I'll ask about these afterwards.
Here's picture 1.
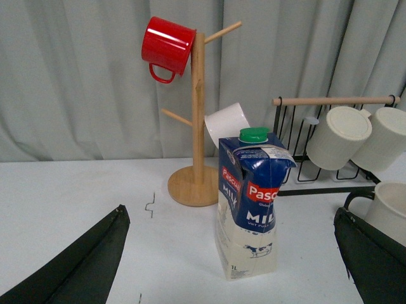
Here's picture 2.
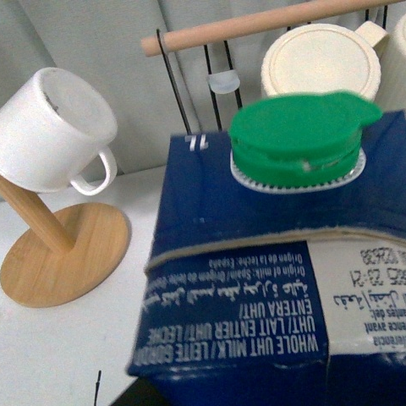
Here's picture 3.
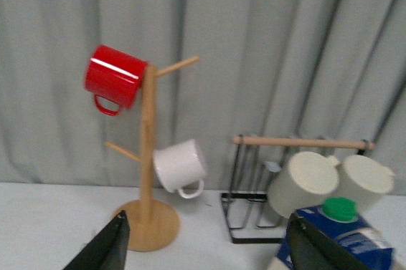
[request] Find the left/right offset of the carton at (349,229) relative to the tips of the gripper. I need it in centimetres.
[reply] right: 15.2
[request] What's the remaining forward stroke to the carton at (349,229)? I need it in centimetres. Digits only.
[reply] 11.6
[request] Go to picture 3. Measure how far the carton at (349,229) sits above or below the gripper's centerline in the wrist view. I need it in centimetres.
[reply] down: 12.3
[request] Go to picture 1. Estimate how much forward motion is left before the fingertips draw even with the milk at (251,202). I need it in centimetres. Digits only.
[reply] 12.0
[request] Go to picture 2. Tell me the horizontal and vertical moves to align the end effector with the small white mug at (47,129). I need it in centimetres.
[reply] left: 13.9, up: 0.5
